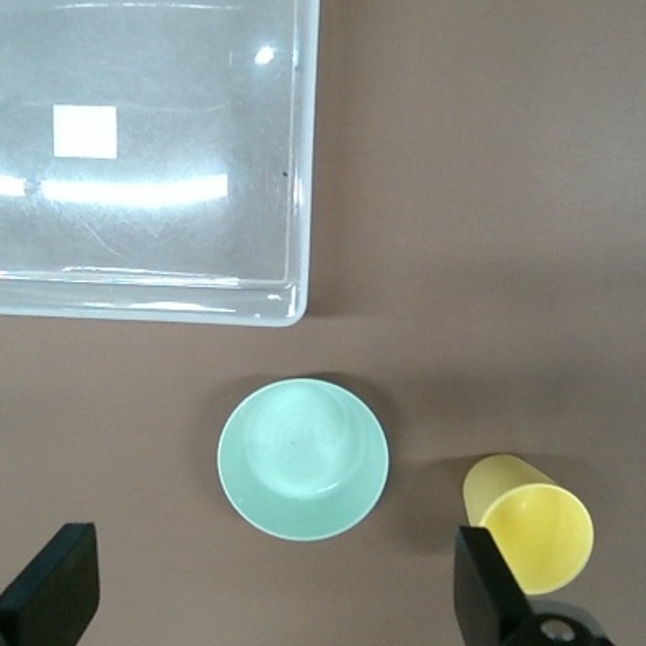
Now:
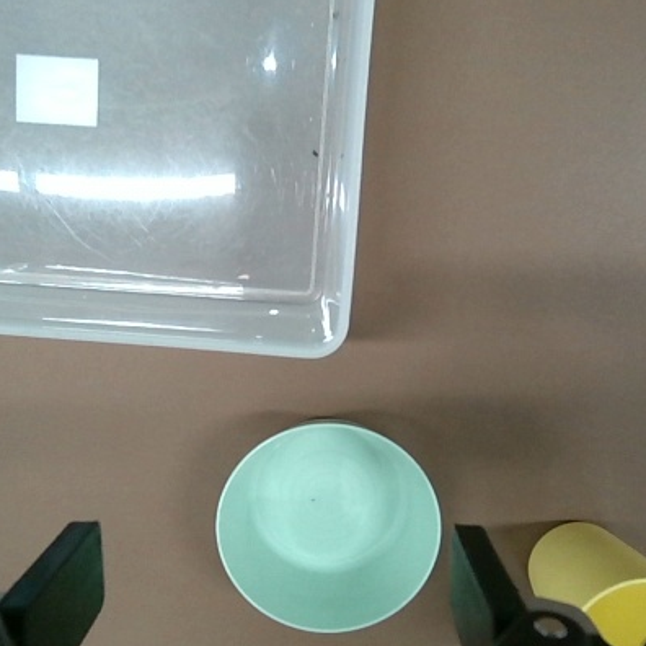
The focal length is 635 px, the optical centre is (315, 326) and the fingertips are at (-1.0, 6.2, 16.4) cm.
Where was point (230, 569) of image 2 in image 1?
[231, 496]
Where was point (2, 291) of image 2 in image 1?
[47, 286]
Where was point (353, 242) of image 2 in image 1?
[308, 238]
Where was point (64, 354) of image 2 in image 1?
[97, 331]
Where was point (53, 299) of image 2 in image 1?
[86, 291]
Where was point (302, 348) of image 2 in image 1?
[274, 320]
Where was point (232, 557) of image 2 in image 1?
[231, 488]
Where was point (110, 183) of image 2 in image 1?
[128, 201]
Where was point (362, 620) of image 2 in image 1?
[333, 530]
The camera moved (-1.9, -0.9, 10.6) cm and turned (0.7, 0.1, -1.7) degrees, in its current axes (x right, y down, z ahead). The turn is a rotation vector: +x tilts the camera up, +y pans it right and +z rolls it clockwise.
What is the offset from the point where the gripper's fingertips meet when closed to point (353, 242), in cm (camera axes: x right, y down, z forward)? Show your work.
In image 1: (308, 238)
Lens distortion: small
Corrected for the turn = (308, 238) rotated by (-0.7, -0.1, 1.7) degrees = (309, 246)
Shift in x = 309 − 353 = -44 px
Pixels from centre = 309 − 315 = -6 px
Depth = (focal length × move right − pixels from centre × move ahead) / shift = (635 × (-1.9) − (-6) × 10.6) / (-44) = (-1206.5 − (-63.6)) / (-44) = -1142.9 / (-44) = 26.0 cm
Right of the camera = (x − centre x) × depth / focal length = (353 − 315) × 26.0 / 635 = 1.6 cm
Down from the camera = (y − centre y) × depth / focal length = (242 − 326) × 26.0 / 635 = -3.4 cm
Offset = (right, down, depth) − fingertips = (1.6, -3.4, 26.0) − (-1.0, 6.2, 16.4) = (2.6, -9.6, 9.6) cm
Would the fingertips close on that exact spot? no
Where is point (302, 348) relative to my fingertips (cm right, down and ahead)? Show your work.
In image 1: (274, 320)
Lens distortion: small
Corrected for the turn = (274, 320) rotated by (-0.7, -0.1, 1.7) degrees = (273, 327)
Shift in x = 273 − 302 = -29 px
Pixels from centre = 273 − 315 = -42 px
Depth = (focal length × move right − pixels from centre × move ahead) / shift = (635 × (-1.9) − (-42) × 10.6) / (-29) = (-1206.5 − (-445.2)) / (-29) = -761.3 / (-29) = 26.3 cm
Right of the camera = (x − centre x) × depth / focal length = (302 − 315) × 26.3 / 635 = -0.5 cm
Down from the camera = (y − centre y) × depth / focal length = (348 − 326) × 26.3 / 635 = 0.9 cm
Offset = (right, down, depth) − fingertips = (-0.5, 0.9, 26.3) − (-1.0, 6.2, 16.4) = (0.5, -5.3, 9.9) cm
Would the fingertips close on that exact spot? no
